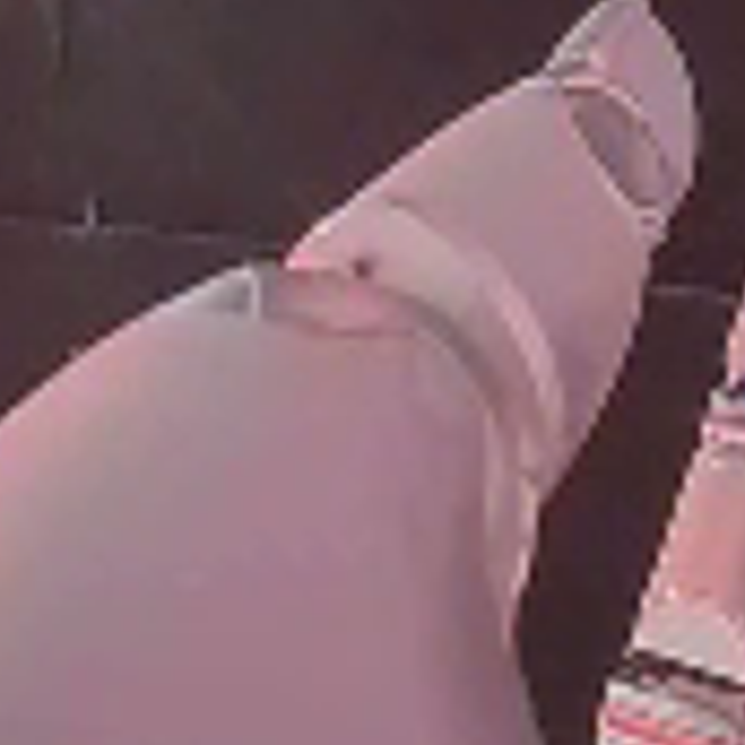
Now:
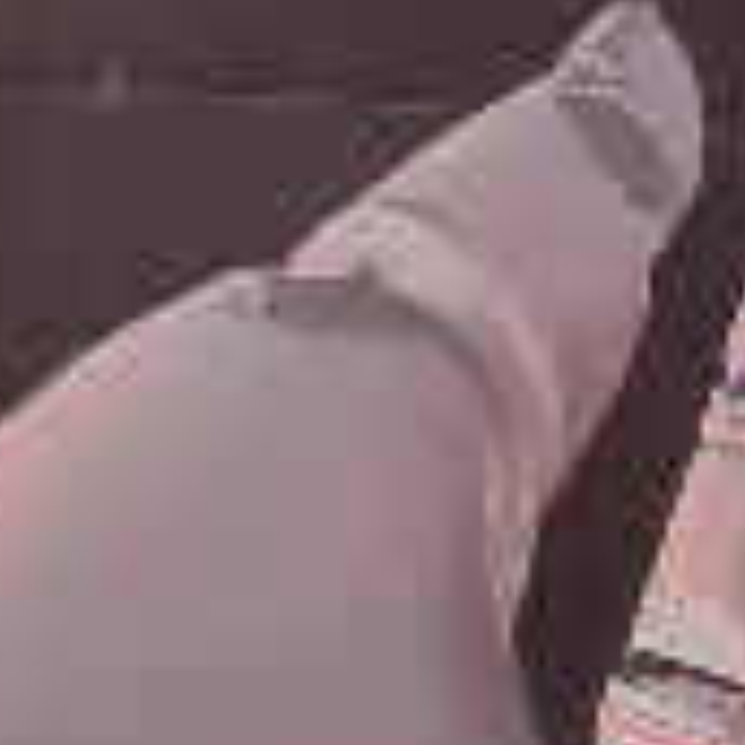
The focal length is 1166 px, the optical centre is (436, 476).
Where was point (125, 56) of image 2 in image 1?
[96, 195]
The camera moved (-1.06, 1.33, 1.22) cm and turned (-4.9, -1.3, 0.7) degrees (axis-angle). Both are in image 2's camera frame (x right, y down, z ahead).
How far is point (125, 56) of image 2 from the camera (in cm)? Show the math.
Match in image 1: (96, 195)
Lens distortion: too large to triangulate
Depth by eye ~ 97.7 cm
